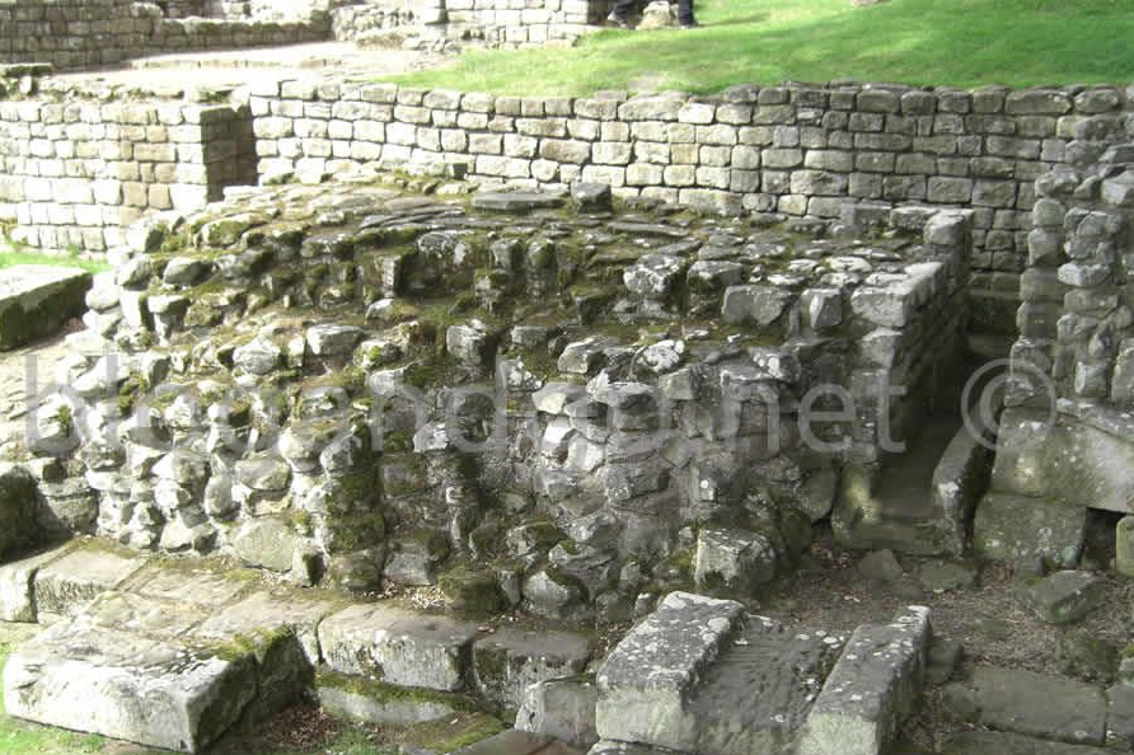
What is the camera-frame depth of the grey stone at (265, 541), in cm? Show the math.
Opposite edges: (230, 543), (300, 543)
Actual size across the view ≈ 33.5 cm
Size in pixels = 300 − 230 = 70 px
Focal length ≈ 1270 px
Distance from the camera = focal length × actual size / size in pixels = 1270 × 33.5 / 70 = 607.8 cm
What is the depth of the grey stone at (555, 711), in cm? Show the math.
Opposite edges: (516, 713), (595, 713)
Actual size across the view ≈ 28.5 cm
Size in pixels = 595 − 516 = 79 px
Distance from the camera = focal length × actual size / size in pixels = 1270 × 28.5 / 79 = 458.2 cm
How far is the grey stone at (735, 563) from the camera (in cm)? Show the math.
Opposite edges: (692, 562), (777, 562)
Actual size across the view ≈ 34.4 cm
Size in pixels = 777 − 692 = 85 px
Distance from the camera = focal length × actual size / size in pixels = 1270 × 34.4 / 85 = 514.0 cm
